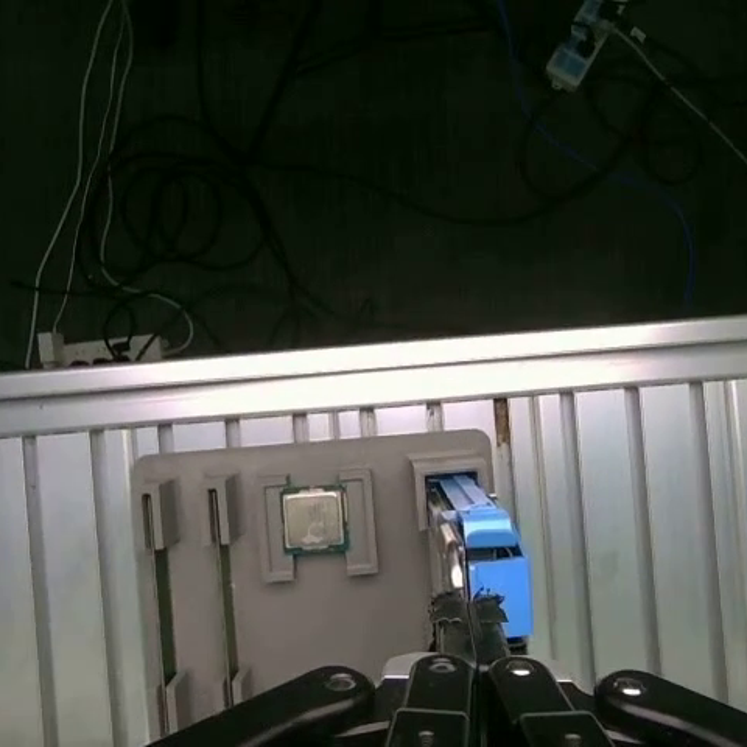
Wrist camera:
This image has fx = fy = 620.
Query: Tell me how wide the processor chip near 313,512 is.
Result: 3.5 cm or so.
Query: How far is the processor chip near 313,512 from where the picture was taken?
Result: The processor chip near 313,512 sits about 34.2 cm away.
